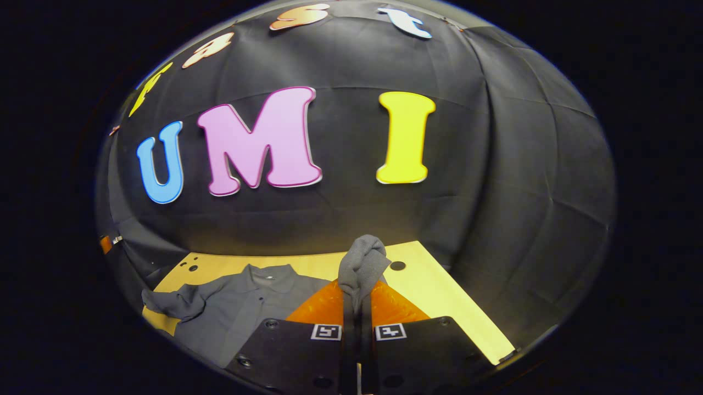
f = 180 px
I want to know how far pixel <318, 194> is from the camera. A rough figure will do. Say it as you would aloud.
Forty-nine centimetres

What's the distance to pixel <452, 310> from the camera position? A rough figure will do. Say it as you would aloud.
Thirty centimetres

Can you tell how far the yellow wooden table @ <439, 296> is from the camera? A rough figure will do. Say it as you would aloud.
Thirty-six centimetres

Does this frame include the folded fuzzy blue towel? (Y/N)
N

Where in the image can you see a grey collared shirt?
<241, 310>

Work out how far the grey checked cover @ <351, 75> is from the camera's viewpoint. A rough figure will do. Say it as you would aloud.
Not in frame

